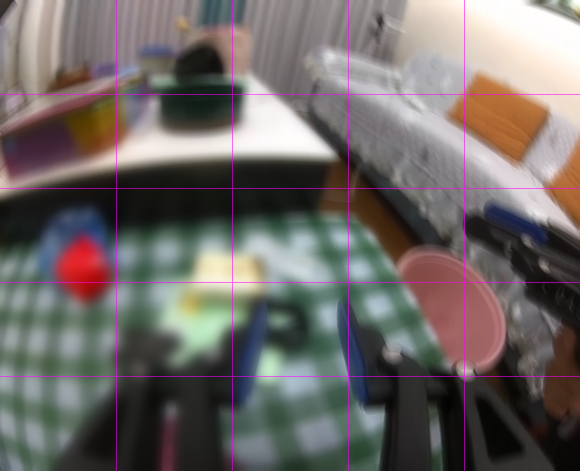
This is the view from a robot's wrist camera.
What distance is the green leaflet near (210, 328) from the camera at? 8.7 inches
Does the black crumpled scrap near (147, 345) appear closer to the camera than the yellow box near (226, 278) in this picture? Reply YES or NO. YES
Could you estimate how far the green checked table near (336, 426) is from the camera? 6.6 inches
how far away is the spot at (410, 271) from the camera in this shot 16.6 inches
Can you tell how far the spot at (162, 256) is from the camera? 10.8 inches
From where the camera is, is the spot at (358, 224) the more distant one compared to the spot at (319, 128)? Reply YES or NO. NO
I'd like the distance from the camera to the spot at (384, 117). 35.2 inches
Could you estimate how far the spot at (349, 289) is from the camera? 11.3 inches
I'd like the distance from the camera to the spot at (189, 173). 10.7 inches
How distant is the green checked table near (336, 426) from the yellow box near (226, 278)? 6.9 inches
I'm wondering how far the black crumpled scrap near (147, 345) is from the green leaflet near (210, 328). 2.6 inches
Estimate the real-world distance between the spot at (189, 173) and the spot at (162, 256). 4.1 inches
